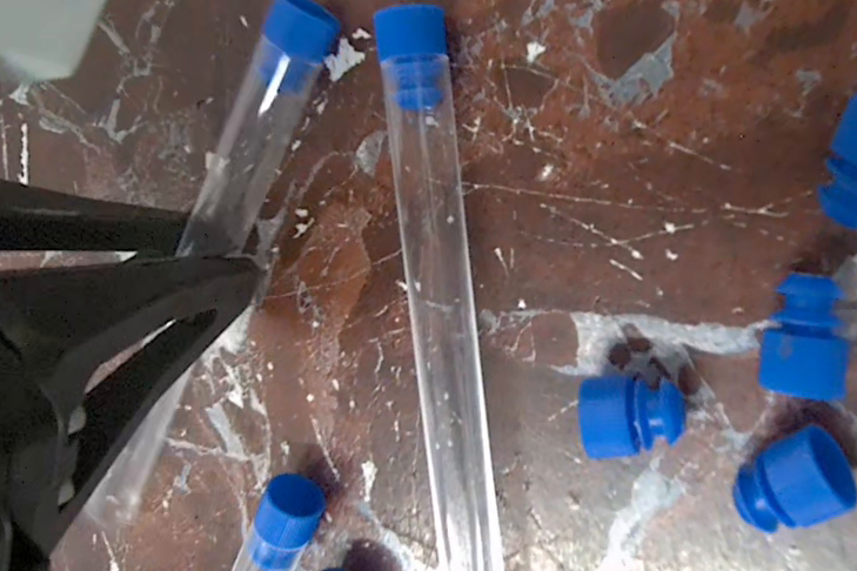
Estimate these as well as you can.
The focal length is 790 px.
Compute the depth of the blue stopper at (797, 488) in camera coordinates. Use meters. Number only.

0.146

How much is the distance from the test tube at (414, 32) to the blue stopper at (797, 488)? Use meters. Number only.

0.116

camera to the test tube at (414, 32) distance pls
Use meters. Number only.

0.173

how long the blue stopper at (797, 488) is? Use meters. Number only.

0.023

